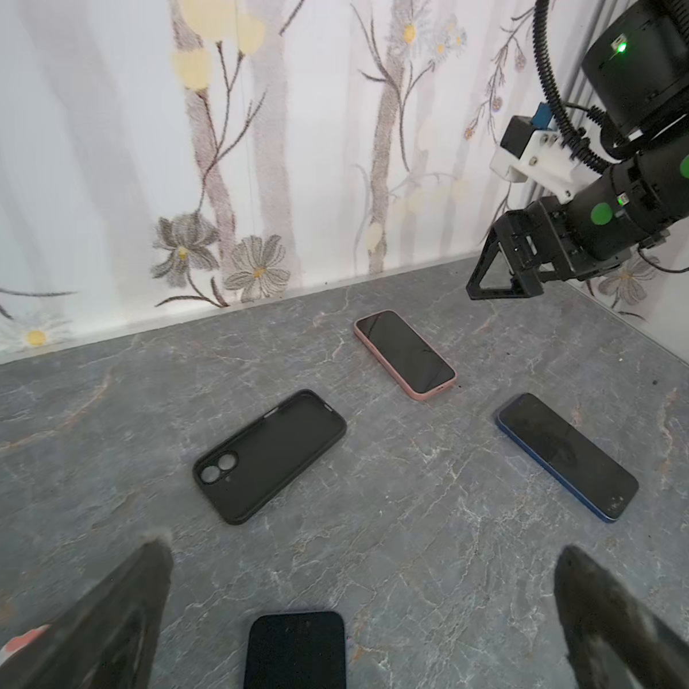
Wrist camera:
The direct distance between the pink case at x=415, y=395 and the blue phone at x=599, y=482 works out to 208mm.
The object referred to as the black phone case at x=278, y=446 is roughly 150mm long.
Ranking the pink case at x=415, y=395 and the black phone case at x=278, y=446 by depth, the farther comes out as the pink case.
Out of the blue phone at x=599, y=482 and the bare black phone at x=297, y=642, the one further from the camera is the blue phone.
